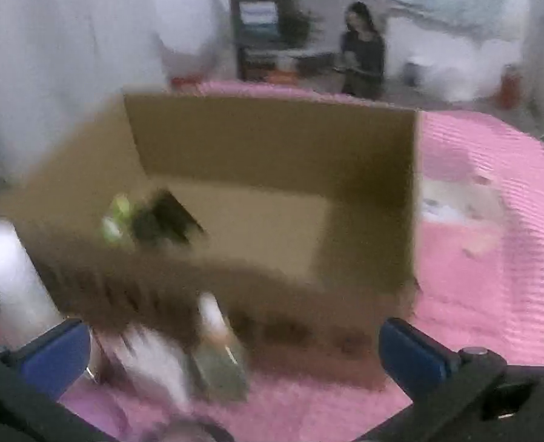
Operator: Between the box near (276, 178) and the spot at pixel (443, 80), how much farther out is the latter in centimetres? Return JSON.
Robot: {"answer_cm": 118.9}
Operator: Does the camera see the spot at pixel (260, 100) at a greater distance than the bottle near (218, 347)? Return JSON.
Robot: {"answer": true}
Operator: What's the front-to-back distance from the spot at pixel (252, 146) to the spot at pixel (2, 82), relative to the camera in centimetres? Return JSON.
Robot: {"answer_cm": 67.8}
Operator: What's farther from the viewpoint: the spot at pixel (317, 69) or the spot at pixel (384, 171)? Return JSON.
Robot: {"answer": "spot at pixel (317, 69)"}
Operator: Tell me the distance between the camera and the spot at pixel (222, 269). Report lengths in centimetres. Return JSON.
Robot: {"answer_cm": 24.7}
